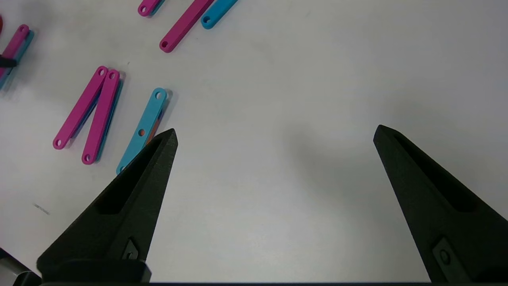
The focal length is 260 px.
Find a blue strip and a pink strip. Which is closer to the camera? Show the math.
Blue strip: pixel (152, 112), depth ≈ 31.3 cm
Pink strip: pixel (90, 92), depth ≈ 34.5 cm
Compare the depths: 31.3 < 34.5
Closer: blue strip
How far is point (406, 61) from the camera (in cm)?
25.9
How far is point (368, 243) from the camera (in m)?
0.238
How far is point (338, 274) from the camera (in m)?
0.239
